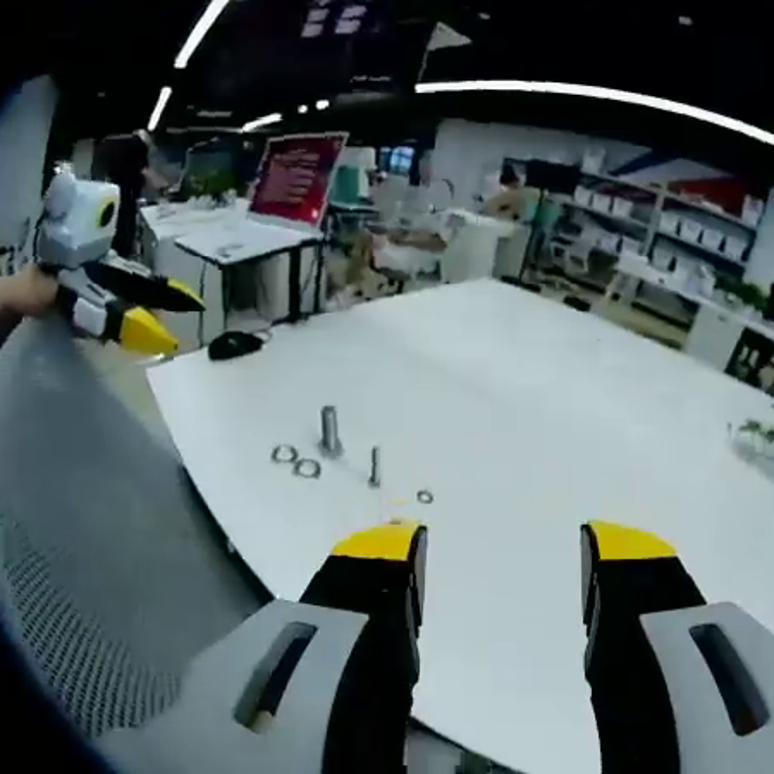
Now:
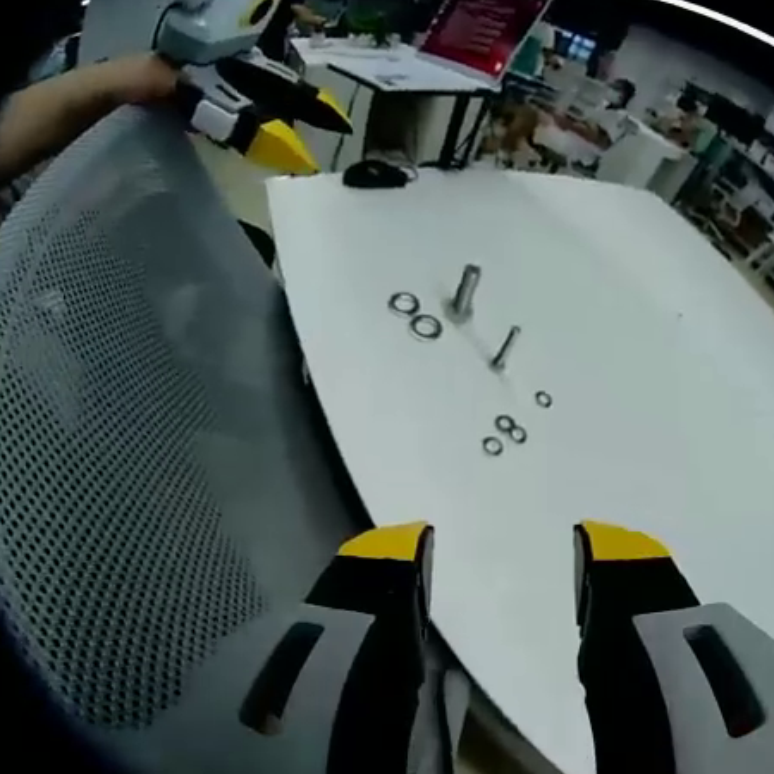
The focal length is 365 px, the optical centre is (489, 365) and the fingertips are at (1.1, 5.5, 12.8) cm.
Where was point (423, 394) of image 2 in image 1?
[321, 526]
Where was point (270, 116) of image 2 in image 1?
[132, 305]
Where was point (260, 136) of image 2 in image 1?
[127, 323]
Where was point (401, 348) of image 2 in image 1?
[292, 491]
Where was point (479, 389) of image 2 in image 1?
[365, 507]
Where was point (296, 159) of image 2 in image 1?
[164, 342]
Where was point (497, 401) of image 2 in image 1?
[385, 512]
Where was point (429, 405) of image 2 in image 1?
[328, 533]
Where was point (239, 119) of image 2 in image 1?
[108, 313]
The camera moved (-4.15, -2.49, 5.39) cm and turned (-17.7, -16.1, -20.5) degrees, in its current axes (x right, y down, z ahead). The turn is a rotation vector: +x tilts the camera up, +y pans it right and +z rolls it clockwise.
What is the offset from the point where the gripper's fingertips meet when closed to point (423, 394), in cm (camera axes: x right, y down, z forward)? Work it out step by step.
Same point in image 1: (321, 526)
Lens distortion: too large to triangulate
Depth by eye ≈ 33.8 cm
Right of the camera = (x - centre x) * depth / focal length = (423 - 489) * 33.8 / 365 = -6.1 cm
Down from the camera = (y - centre y) * depth / focal length = (394 - 365) * 33.8 / 365 = 2.7 cm
From the fingertips = (right, down, depth) - fingertips = (-6.1, 2.7, 33.8) - (1.1, 5.5, 12.8) = (-7.2, -2.8, 21.0) cm
If I closed now, would that point be between the fingertips? no
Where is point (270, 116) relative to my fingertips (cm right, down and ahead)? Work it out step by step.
Same point in image 1: (132, 305)
Lens distortion: too large to triangulate
Depth by eye ≈ 16.2 cm
Right of the camera ≈ -14.2 cm
Down from the camera ≈ -16.2 cm
From the fingertips = (right, down, depth) - fingertips = (-14.2, -16.2, 16.2) - (1.1, 5.5, 12.8) = (-15.3, -21.7, 3.4) cm
If I closed now, would that point be between the fingertips? no
